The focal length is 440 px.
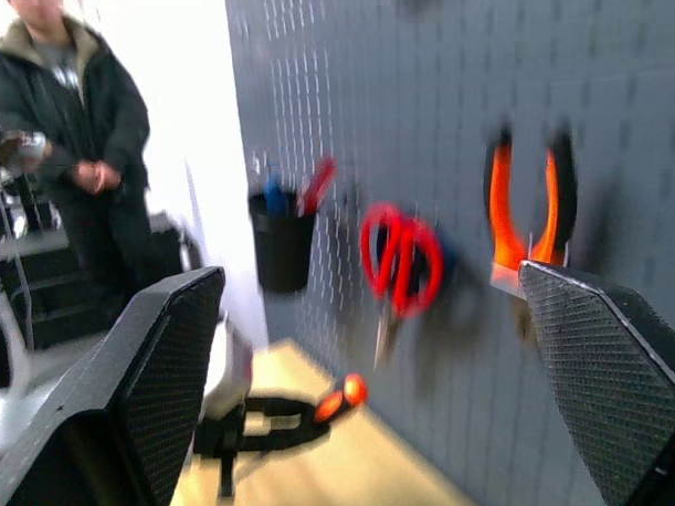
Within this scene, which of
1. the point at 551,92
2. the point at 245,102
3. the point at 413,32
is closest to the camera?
the point at 551,92

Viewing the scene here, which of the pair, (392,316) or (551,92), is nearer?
(551,92)

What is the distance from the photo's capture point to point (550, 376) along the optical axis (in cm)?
9.4

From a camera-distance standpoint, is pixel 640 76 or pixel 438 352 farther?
pixel 438 352

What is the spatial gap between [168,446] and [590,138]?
0.273 m

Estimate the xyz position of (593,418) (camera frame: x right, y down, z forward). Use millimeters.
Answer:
(46, 30, 78)

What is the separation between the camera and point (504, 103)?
0.973 feet

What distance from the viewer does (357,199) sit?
48.0 centimetres

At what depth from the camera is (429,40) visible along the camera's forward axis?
338 millimetres

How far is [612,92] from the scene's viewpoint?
0.239 meters

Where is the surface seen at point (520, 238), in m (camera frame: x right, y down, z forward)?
(0.131, -0.011, 0.309)

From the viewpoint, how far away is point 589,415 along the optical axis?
0.079 metres

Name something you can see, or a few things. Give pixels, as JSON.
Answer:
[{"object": "person", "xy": [67, 108]}]

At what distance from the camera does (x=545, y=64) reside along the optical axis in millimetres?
267

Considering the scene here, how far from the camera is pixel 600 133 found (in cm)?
24.8

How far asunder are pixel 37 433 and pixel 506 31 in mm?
321

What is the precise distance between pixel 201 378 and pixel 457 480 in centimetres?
44.8

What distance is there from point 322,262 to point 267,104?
24.0cm
